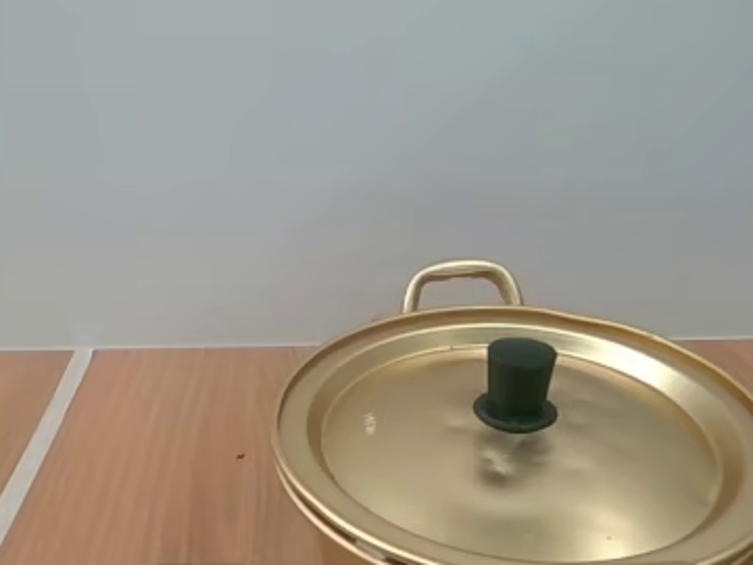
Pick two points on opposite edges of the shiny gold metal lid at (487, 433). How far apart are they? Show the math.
Physical span ≈ 16.1 cm
Edges: (313, 356), (750, 549)
Span in the image = sqrt((750 - 313)^2 + (549 - 356)^2) = 478 px
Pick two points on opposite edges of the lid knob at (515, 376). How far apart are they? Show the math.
Physical span ≈ 3.1 cm
Edges: (515, 338), (515, 432)
Span in the image = 432 - 338 = 94 px
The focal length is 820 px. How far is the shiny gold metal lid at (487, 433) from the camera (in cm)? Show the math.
Depth = focal length * physical span / span in the image = 820 * 16.1 / 478 = 27.6 cm
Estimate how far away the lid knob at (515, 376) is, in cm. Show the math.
Depth = focal length * physical span / span in the image = 820 * 3.1 / 94 = 27.0 cm
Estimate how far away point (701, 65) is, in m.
0.40
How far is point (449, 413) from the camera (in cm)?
27.9
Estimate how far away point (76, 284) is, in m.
0.48
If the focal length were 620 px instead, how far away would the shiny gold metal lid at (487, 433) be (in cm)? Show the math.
Depth = focal length * physical span / span in the image = 620 * 16.1 / 478 = 20.9 cm
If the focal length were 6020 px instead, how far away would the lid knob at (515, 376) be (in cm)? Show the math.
Depth = focal length * physical span / span in the image = 6020 * 3.1 / 94 = 198.5 cm
